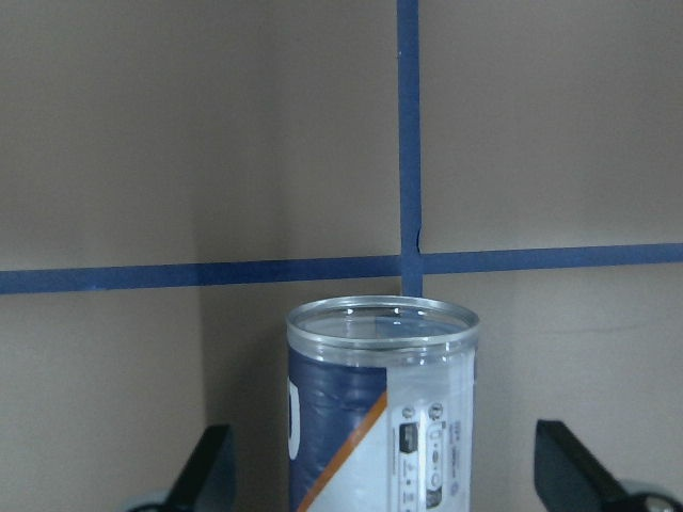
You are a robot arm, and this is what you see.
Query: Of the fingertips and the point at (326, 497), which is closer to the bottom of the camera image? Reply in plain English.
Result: The point at (326, 497) is nearer the bottom of the camera image than the fingertips.
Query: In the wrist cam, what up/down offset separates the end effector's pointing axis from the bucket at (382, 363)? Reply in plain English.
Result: Jog 0.9 inches up.
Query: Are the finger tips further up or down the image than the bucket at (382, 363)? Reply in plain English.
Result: In the image, the finger tips appear further down.
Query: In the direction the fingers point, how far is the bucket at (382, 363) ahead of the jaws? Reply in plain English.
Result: Looks like 0.4 inches.
